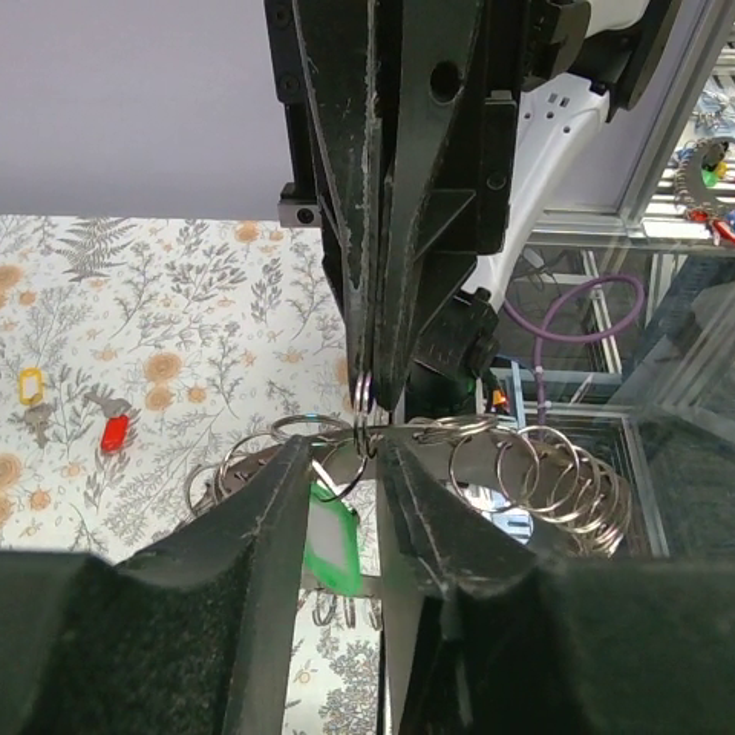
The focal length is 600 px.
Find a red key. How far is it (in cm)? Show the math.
Position in the image: (114, 435)
Endpoints: (109, 452), (121, 415)
Span in pixels = sqrt((121 - 109)^2 + (452 - 415)^2) = 39 px
Real span: about 3.9 cm
Distance from the camera = focal length * real span / span in pixels = 600 * 3.9 / 39 = 60.0 cm
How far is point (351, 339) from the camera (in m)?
0.144
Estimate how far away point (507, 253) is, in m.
0.484
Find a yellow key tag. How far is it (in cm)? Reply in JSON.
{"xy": [32, 382], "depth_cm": 62.4}
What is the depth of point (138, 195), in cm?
81.3
